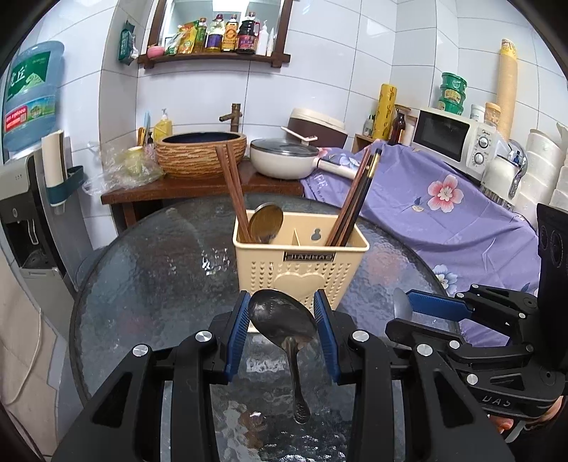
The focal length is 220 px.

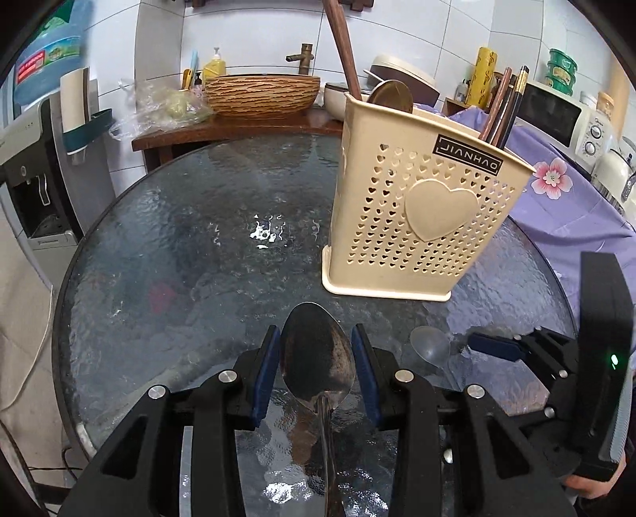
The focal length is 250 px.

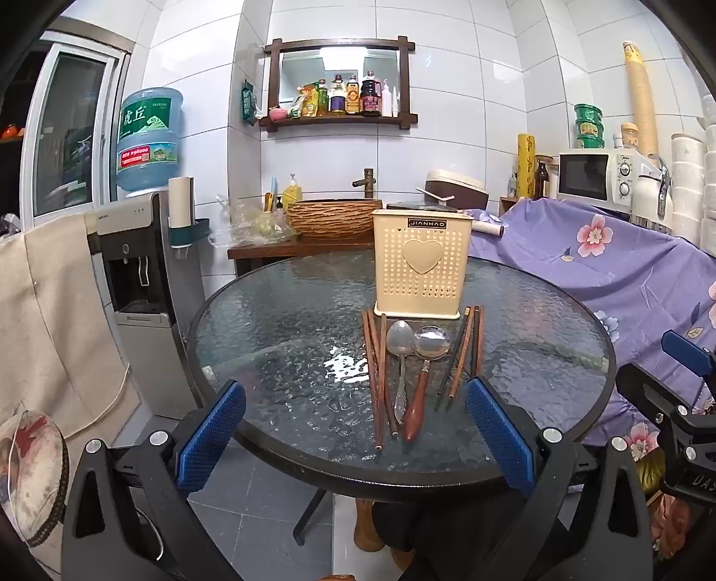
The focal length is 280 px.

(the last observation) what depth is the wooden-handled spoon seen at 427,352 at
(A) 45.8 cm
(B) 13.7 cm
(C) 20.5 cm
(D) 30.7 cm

(D) 30.7 cm

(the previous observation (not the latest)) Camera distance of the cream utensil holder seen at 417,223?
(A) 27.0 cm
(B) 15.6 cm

(B) 15.6 cm

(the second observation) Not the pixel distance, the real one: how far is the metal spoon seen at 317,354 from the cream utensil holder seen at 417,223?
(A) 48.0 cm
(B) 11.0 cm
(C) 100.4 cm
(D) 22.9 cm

(B) 11.0 cm

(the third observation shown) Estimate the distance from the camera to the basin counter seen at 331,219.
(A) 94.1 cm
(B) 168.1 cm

(A) 94.1 cm

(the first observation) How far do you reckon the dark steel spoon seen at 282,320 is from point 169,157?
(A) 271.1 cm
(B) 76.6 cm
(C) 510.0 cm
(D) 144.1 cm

(B) 76.6 cm

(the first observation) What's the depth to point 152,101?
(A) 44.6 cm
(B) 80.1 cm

(B) 80.1 cm

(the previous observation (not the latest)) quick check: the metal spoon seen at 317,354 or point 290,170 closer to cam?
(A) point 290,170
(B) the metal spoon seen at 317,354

(B) the metal spoon seen at 317,354

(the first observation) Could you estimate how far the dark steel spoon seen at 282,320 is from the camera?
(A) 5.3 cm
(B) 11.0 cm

(B) 11.0 cm

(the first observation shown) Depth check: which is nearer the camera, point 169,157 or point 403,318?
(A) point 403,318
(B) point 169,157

(A) point 403,318

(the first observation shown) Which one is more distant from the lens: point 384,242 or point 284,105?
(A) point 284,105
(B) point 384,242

(A) point 284,105

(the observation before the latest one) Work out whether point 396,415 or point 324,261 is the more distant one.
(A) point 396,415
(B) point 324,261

(B) point 324,261

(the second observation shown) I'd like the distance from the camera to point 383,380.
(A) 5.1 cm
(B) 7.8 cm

(B) 7.8 cm

